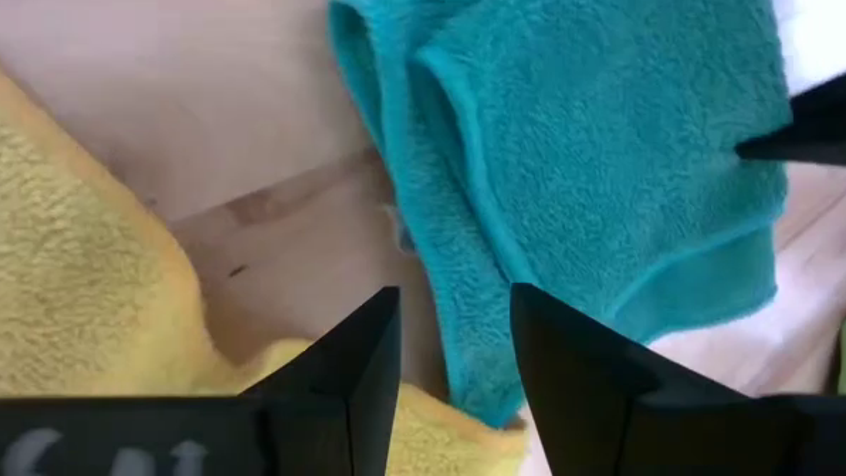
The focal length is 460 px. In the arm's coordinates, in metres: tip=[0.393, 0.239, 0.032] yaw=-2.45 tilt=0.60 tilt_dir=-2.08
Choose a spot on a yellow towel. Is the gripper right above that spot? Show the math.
Yellow towel: at (77, 306)
Where the gripper would land: (385, 275)
Error right in the picture ≈ -0.076 m
Error up in the picture ≈ 0.003 m
Picture right, in the arm's axes = (cos(yaw), sin(yaw)) = (cos(-2.45), sin(-2.45)) = (-0.770, -0.638)
Picture up, in the arm's axes = (-sin(yaw), cos(yaw)) = (0.638, -0.770)
Move = error right × picture right + error up × picture up = -0.076 × (-0.770, -0.638) + 0.003 × (0.638, -0.770) = (0.060, 0.046) m
Target = tip + move = (0.393, 0.239) + (0.060, 0.046) = (0.453, 0.285) m
Distance to move = √(0.060² + 0.046²) = 0.076 m
Lined up (within 0.02 m)? 0.076 ≥ 0.02, so no
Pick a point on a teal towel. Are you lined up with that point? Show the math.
Teal towel: at (564, 85)
Where the gripper would land: (385, 275)
Error right in the picture ≈ 0.049 m
Error up in the picture ≈ 0.056 m
Picture right, in the arm's axes = (cos(yaw), sin(yaw)) = (cos(-2.45), sin(-2.45)) = (-0.770, -0.638)
Picture up, in the arm's axes = (-sin(yaw), cos(yaw)) = (0.638, -0.770)
Move = error right × picture right + error up × picture up = 0.049 × (-0.770, -0.638) + 0.056 × (0.638, -0.770) = (-0.002, -0.074) m
Target = tip + move = (0.393, 0.239) + (-0.002, -0.074) = (0.391, 0.165) m
Distance to move = √((-0.002)² + (-0.074)²) = 0.074 m
Lined up (within 0.02 m)? 0.074 ≥ 0.02, so no
